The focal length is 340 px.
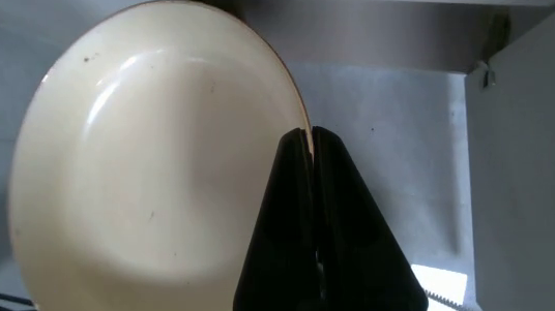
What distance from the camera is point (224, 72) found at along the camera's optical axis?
0.155 m

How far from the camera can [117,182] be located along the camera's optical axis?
0.167 meters

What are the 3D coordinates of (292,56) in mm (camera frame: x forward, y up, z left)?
(657, 195, -30)

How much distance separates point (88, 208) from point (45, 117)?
4.8 cm

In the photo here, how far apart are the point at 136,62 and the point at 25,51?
0.669m

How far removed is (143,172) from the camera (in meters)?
0.166

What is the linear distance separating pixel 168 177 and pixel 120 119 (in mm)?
38

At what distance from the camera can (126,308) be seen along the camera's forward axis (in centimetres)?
15.3

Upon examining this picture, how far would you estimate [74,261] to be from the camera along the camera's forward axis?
15.7 cm

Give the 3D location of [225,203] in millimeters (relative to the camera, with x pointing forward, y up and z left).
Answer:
(156, -22, 24)

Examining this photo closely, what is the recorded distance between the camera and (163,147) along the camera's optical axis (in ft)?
0.540

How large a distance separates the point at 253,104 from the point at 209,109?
2.3cm

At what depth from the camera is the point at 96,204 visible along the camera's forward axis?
0.166 m

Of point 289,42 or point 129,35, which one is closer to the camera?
point 129,35

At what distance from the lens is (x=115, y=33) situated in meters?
0.158

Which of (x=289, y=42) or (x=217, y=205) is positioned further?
(x=289, y=42)

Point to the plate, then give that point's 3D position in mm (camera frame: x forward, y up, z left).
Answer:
(151, 158), at (166, -1, 61)

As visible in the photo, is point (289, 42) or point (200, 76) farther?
point (289, 42)
